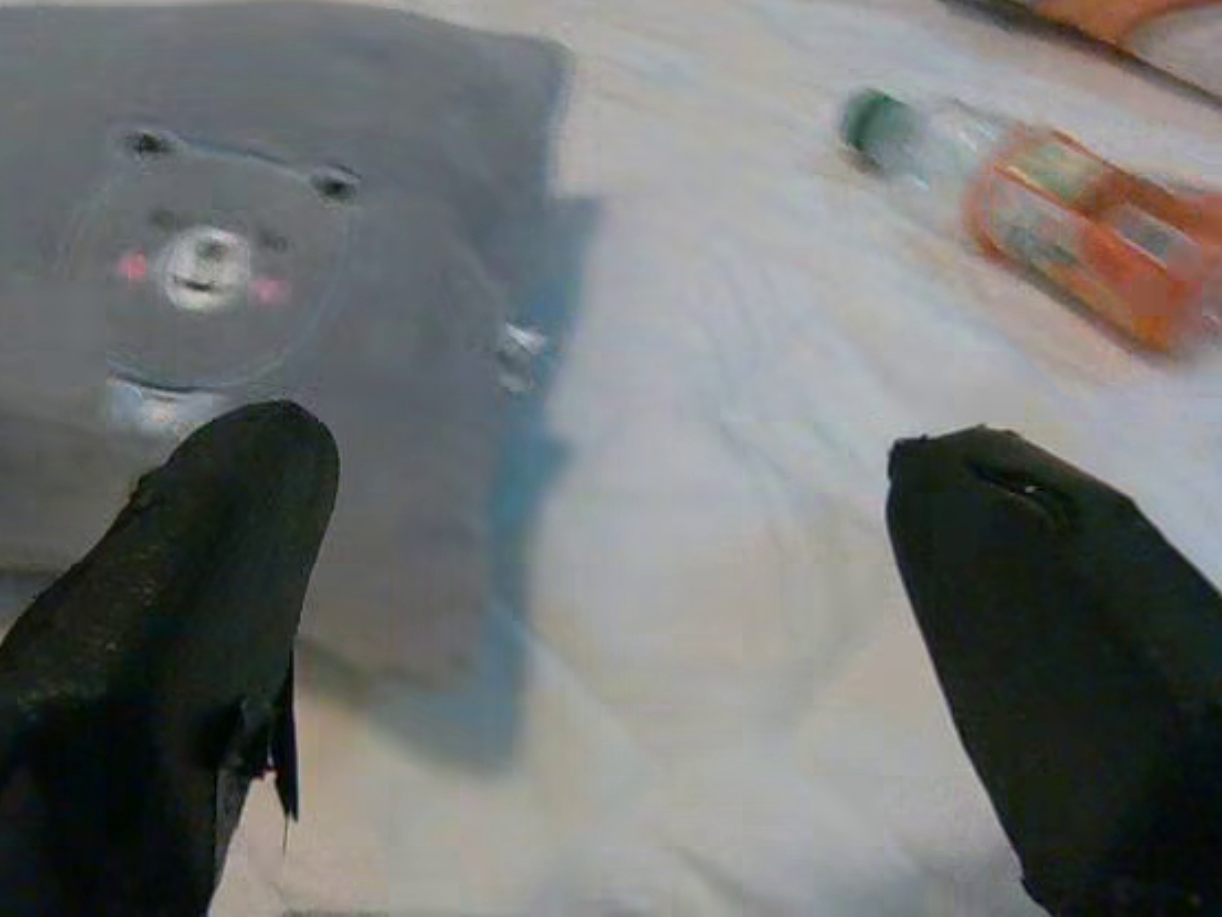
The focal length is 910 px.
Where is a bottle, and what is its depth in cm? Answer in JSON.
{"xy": [1132, 248], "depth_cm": 33.4}
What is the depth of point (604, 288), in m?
0.426
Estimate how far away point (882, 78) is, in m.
0.523
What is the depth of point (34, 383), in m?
0.241
